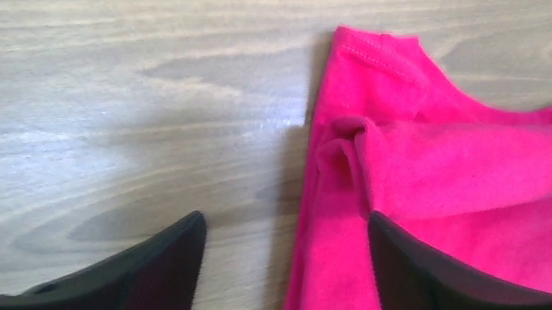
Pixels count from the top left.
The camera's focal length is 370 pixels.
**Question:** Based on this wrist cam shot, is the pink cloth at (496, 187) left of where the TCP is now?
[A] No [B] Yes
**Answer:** A

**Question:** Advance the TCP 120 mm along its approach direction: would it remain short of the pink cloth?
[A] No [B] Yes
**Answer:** A

